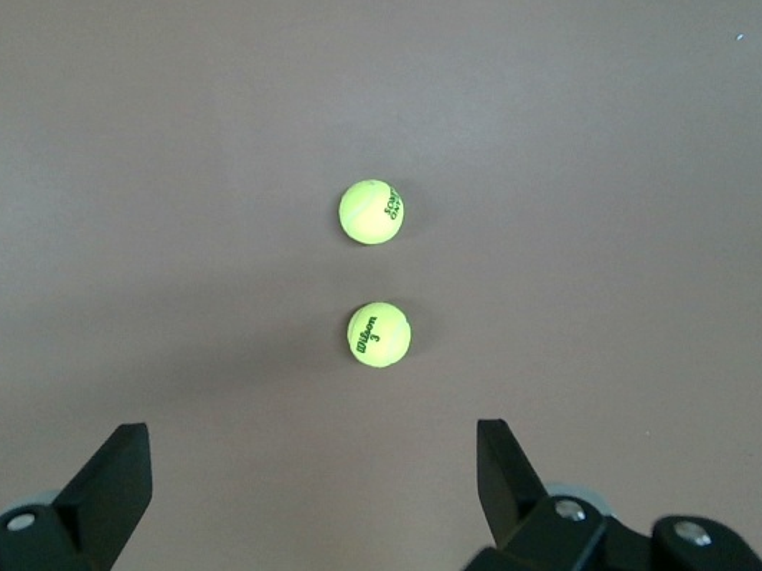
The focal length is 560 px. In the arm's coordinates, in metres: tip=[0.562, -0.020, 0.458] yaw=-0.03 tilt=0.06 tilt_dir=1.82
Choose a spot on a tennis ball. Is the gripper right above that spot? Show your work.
Tennis ball: pixel (370, 211)
Spot straight below the gripper: (344, 257)
Error right in the picture: about 0.028 m
Error up in the picture: about 0.053 m
Picture right, in the arm's axes = (cos(yaw), sin(yaw)) = (cos(-0.03), sin(-0.03)) = (1.000, -0.030)
Picture up, in the arm's axes = (-sin(yaw), cos(yaw)) = (0.030, 1.000)
Move = error right * picture right + error up * picture up = 0.028 * (1.000, -0.030) + 0.053 * (0.030, 1.000) = (0.030, 0.052) m
New position = tip + move = (0.562, -0.020) + (0.030, 0.052) = (0.592, 0.032) m
Distance to move = sqrt(0.030^2 + 0.052^2) = 0.060 m
Lined up (within 0.02 m)? 0.060 >= 0.02, so no
